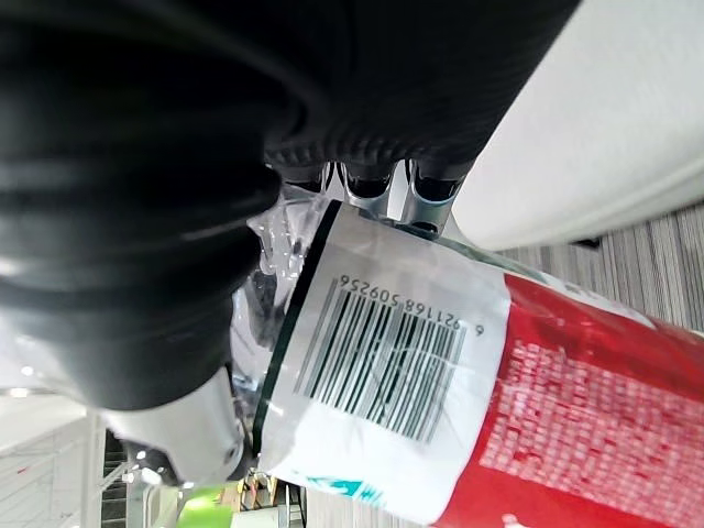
What's the depth to the spot at x=604, y=391, in cm? Use a full sentence.
The spot at x=604, y=391 lies at roughly 8.3 cm from the camera.

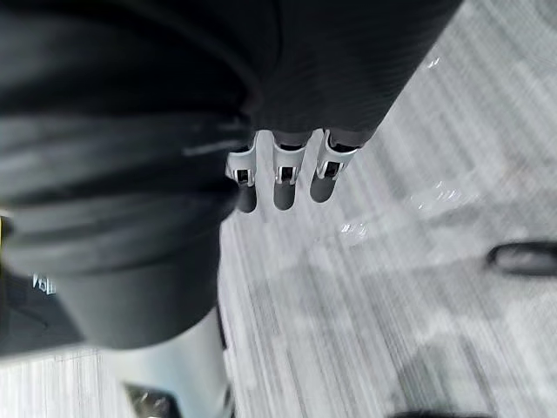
What's the depth to the spot at x=92, y=355, in cm? Use a full sentence.
The spot at x=92, y=355 lies at roughly 96.4 cm from the camera.

